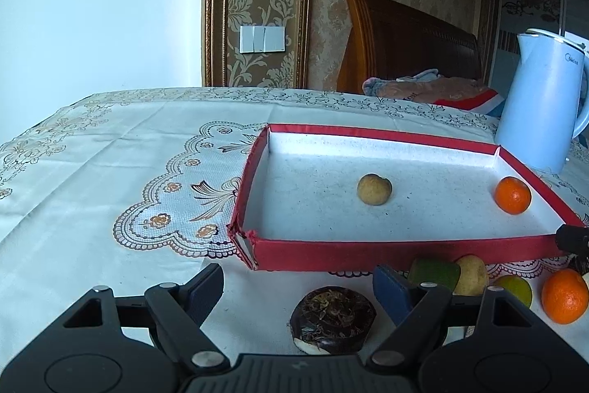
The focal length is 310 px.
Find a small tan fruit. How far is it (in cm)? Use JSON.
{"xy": [375, 189], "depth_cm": 25.7}
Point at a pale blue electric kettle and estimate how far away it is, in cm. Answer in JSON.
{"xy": [548, 102], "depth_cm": 35.5}
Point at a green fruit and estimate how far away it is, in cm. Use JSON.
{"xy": [433, 273], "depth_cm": 16.3}
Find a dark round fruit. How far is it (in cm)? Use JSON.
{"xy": [333, 320], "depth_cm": 14.2}
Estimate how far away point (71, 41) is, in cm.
59.0
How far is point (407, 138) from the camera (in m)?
0.34
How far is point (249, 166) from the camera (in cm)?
25.0
